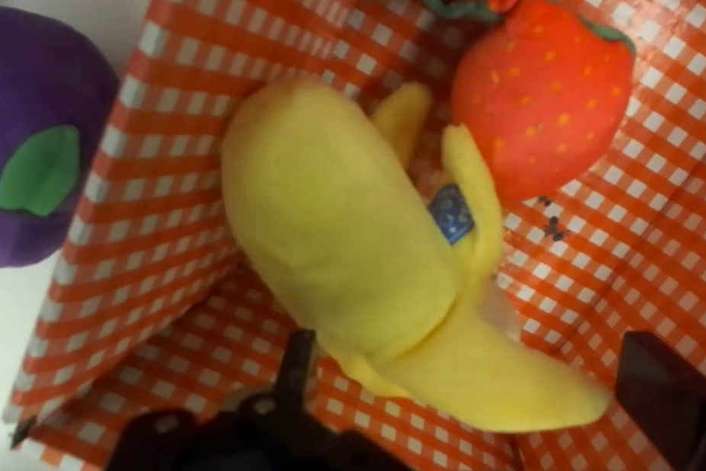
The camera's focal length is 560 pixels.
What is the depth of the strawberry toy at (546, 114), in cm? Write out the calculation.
Real size ~ 4.5 cm
Opposite edges: (456, 76), (611, 141)
Size in pixels = sqrt((611 - 456)**2 + (141 - 76)**2) = 168 px
Distance = focal length * real size / size in pixels = 560 * 4.5 / 168 = 15.0 cm
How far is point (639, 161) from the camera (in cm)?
19.9
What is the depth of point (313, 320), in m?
0.156
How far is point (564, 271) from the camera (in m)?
0.216
